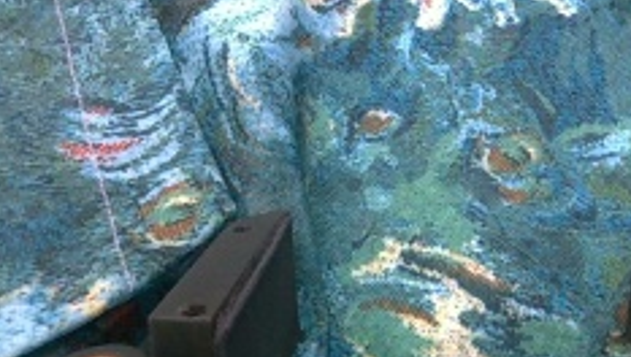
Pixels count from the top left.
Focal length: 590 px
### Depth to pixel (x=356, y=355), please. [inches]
4.1 inches.

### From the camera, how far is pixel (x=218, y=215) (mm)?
105 millimeters.

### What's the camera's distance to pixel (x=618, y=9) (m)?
0.154 meters.

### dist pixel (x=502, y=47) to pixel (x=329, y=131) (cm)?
5.2 centimeters.

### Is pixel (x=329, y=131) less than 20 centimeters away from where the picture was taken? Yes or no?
Yes.

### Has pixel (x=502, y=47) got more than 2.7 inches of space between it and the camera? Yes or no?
Yes.

